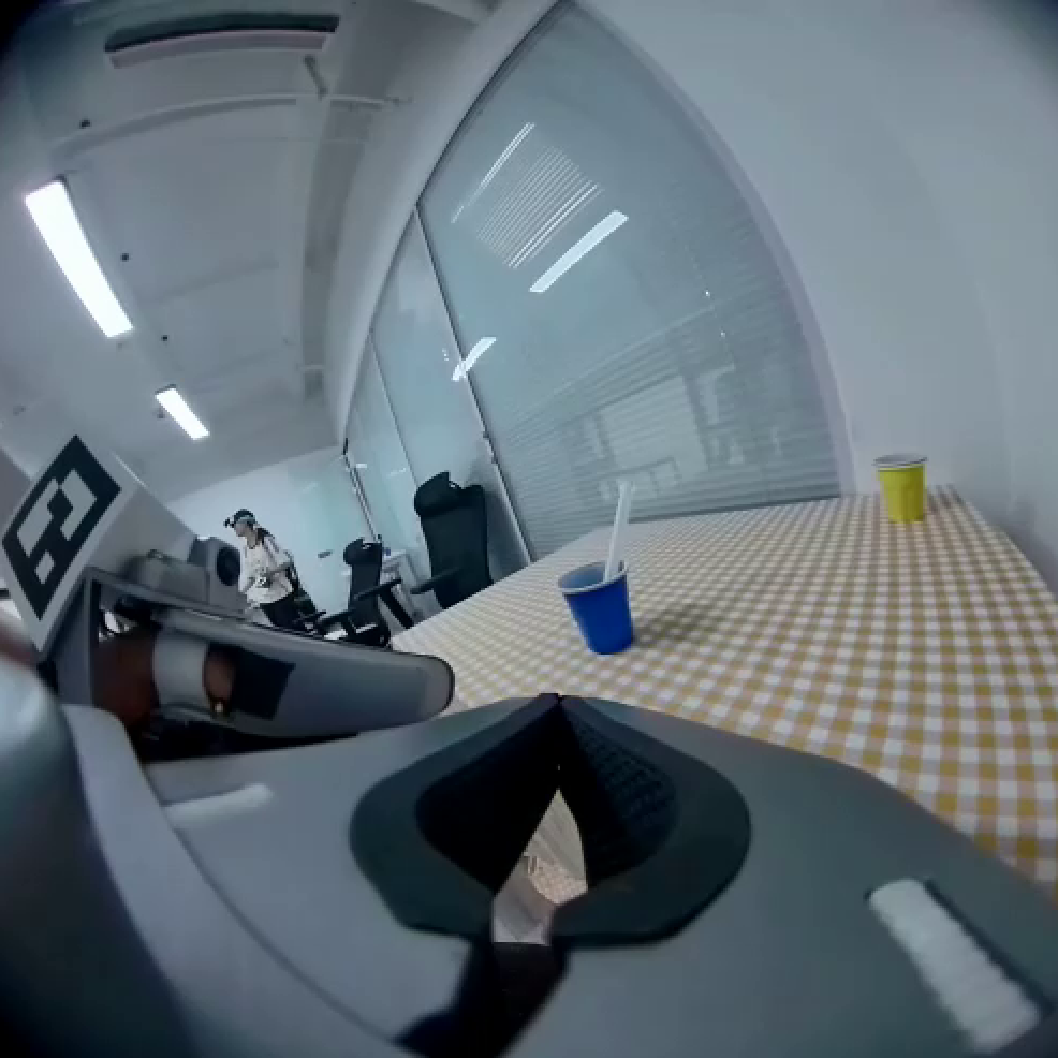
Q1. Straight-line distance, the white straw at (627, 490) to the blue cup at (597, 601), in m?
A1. 0.112 metres

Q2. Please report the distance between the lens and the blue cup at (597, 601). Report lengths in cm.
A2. 27.9 centimetres

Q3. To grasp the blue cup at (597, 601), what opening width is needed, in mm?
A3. 50 millimetres

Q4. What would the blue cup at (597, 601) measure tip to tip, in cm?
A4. 8.9 centimetres

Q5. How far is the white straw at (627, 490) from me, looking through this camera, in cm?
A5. 30.9 centimetres

